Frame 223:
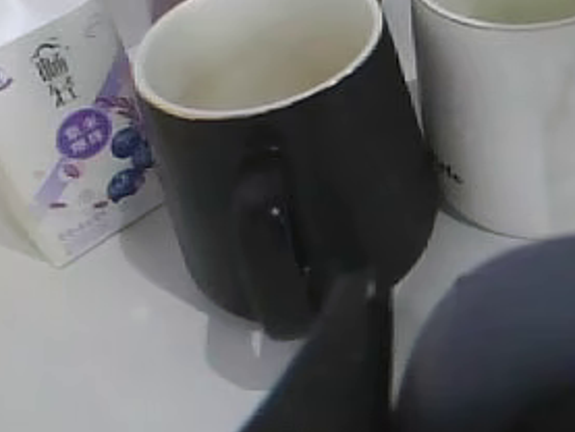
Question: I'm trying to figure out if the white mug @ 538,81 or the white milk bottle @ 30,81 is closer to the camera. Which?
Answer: white mug

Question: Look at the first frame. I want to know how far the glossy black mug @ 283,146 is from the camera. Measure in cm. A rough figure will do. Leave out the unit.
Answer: 30

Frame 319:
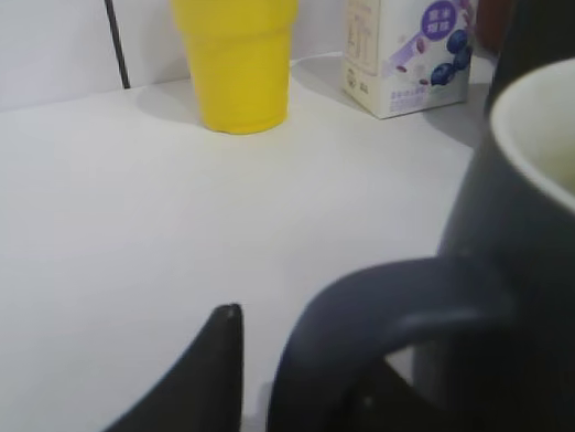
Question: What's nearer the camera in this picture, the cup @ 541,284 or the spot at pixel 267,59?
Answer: cup @ 541,284

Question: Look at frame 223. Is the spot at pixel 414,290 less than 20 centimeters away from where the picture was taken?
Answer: no

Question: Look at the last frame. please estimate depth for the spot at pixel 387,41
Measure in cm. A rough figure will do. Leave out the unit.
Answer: 27

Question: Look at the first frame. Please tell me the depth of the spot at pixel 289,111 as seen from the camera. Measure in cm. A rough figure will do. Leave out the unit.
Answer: 30

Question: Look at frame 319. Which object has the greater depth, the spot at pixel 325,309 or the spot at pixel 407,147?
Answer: spot at pixel 407,147

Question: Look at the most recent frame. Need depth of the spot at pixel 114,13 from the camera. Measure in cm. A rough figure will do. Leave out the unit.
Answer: 32

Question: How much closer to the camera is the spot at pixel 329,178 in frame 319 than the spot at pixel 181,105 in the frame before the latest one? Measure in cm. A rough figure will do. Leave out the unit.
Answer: 10

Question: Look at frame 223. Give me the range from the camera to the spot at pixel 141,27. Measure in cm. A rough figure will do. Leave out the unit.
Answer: 52

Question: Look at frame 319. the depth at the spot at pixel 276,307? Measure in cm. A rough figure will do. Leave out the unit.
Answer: 18

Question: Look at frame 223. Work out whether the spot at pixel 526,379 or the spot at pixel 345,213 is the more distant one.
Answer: spot at pixel 345,213

